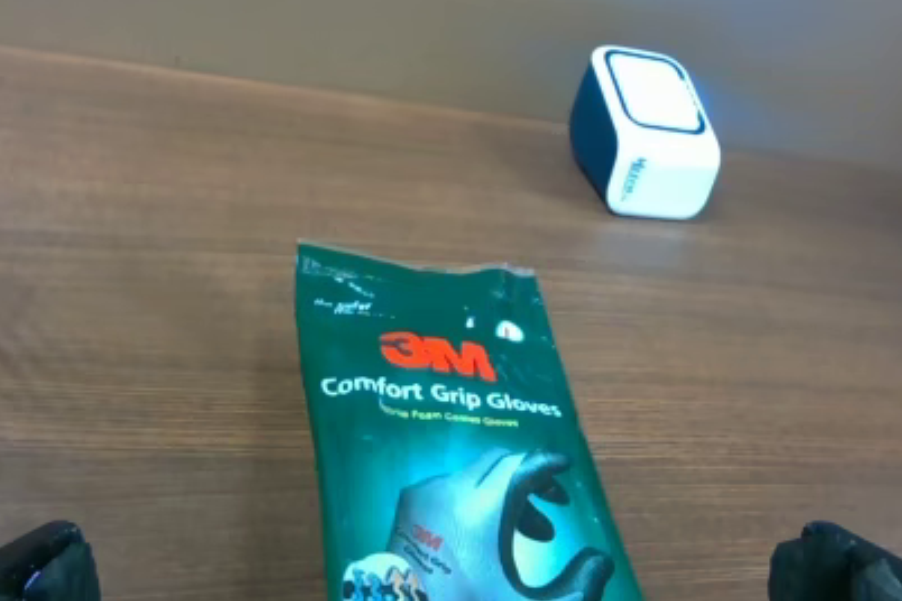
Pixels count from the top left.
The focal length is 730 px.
The small white scanner box is roughly 4.3 inches across.
Between the packet and the small white scanner box, the one that lies farther from the camera is the small white scanner box.
